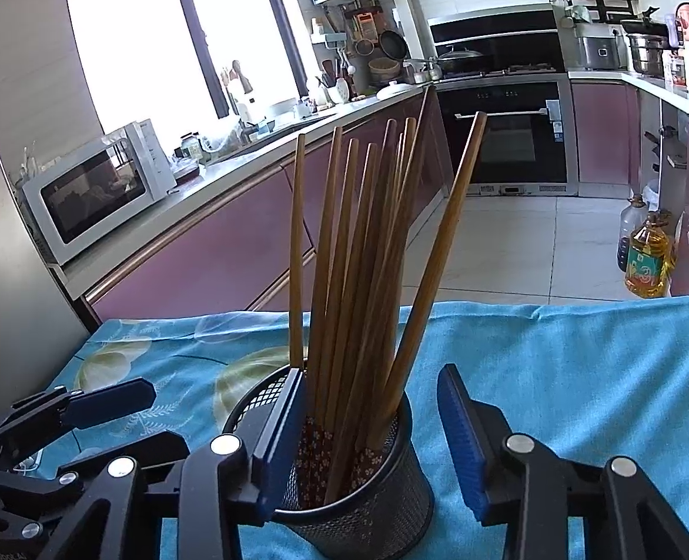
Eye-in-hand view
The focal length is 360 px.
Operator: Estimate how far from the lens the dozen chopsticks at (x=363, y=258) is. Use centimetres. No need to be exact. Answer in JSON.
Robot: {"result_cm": 17}
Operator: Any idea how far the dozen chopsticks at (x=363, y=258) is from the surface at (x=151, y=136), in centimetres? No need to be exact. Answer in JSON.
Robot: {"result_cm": 102}
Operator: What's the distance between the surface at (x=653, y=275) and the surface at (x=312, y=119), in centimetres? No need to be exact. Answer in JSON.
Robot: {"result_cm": 177}
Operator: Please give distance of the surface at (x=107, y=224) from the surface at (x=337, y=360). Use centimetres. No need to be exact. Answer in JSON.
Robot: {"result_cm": 93}
